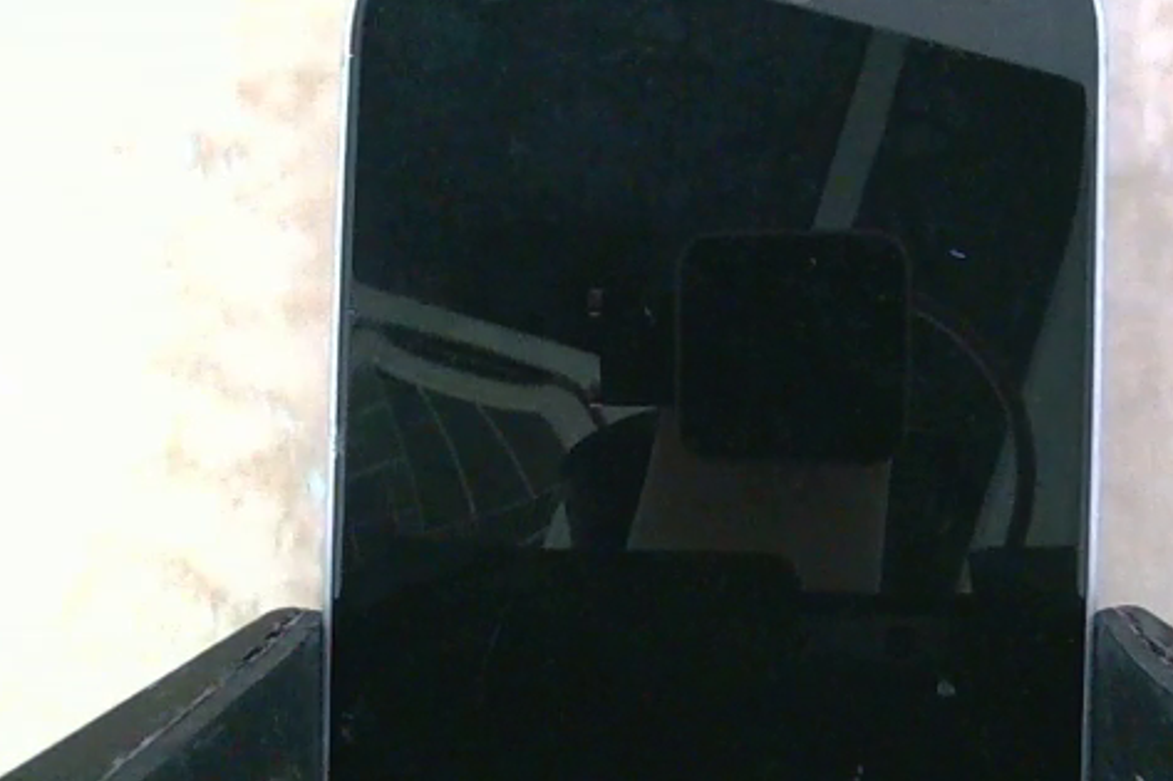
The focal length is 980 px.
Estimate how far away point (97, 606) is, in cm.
9.9
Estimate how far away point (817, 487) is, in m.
0.091
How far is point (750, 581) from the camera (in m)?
0.091
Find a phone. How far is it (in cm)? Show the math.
Location: (715, 316)
Edge pixels: (335, 414), (1092, 432)
Span in the image = sqrt((1092 - 335)**2 + (432 - 414)**2) = 757 px
Actual span ~ 7.2 cm
Distance from the camera = focal length * actual span / span in the image = 980 * 7.2 / 757 = 9.3 cm
